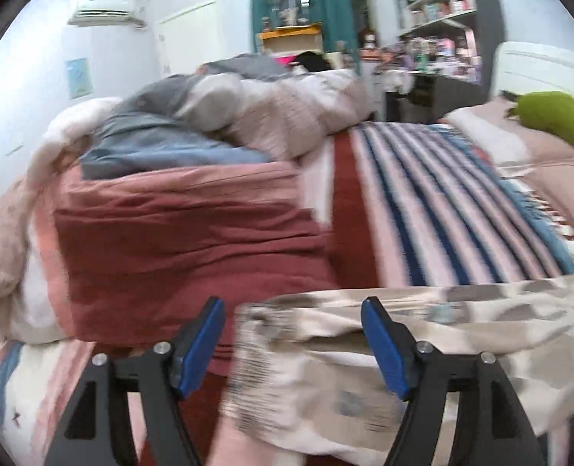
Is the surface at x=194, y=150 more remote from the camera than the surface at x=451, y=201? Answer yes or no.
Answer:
No
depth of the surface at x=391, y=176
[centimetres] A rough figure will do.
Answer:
51 centimetres
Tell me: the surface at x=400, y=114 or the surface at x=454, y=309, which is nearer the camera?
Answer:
The surface at x=454, y=309
